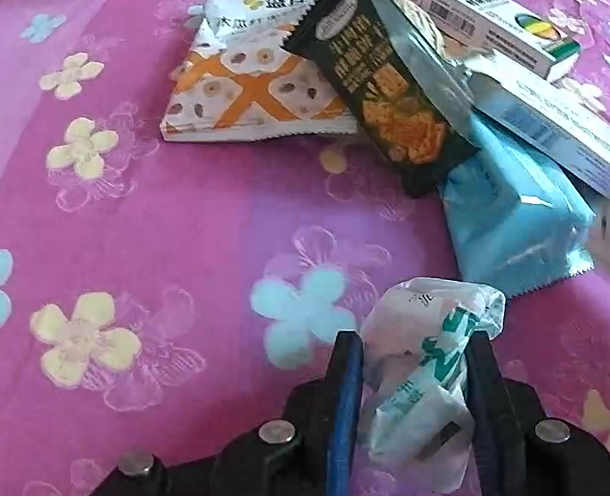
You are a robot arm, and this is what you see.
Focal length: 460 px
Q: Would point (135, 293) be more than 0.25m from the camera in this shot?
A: No
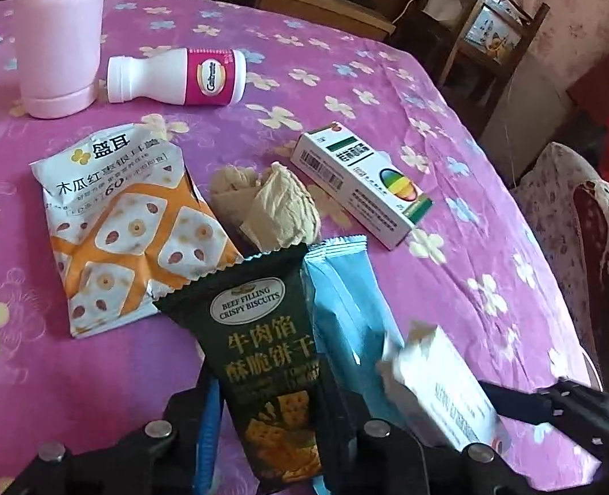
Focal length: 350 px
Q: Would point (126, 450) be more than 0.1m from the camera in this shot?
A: No
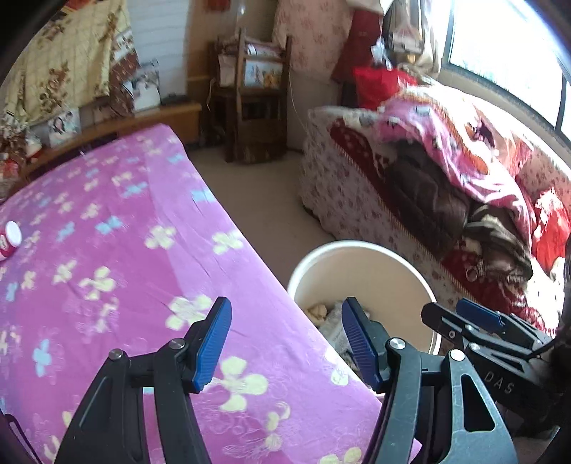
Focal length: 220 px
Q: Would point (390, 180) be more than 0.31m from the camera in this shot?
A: Yes
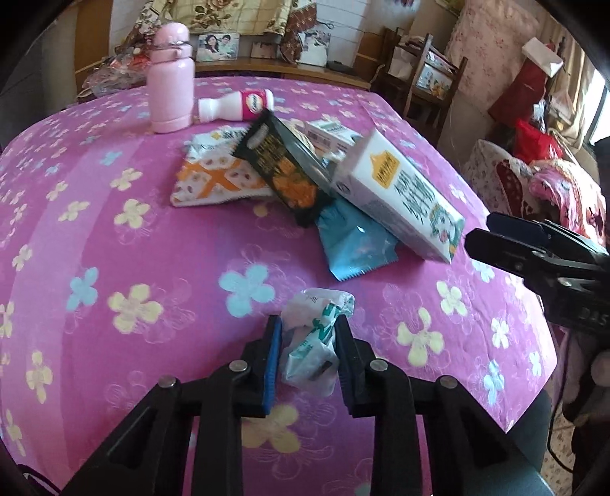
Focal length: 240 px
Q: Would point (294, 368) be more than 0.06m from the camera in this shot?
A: Yes
